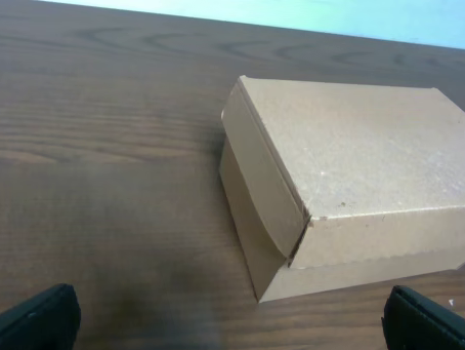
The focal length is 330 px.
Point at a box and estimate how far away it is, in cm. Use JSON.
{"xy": [375, 188], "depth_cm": 18.7}
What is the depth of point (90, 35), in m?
0.457
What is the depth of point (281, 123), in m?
0.215
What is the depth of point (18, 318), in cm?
7.0
